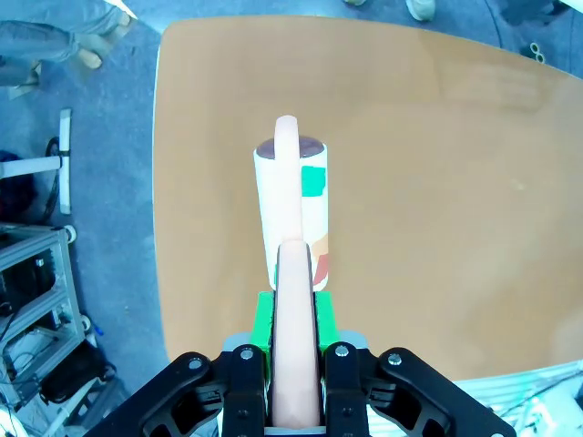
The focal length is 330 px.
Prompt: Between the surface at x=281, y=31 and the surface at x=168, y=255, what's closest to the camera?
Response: The surface at x=281, y=31

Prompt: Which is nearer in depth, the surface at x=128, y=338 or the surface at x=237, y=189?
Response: The surface at x=237, y=189

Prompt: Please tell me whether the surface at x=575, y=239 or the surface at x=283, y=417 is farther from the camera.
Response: The surface at x=575, y=239

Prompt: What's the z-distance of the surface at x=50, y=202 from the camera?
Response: 1351 millimetres

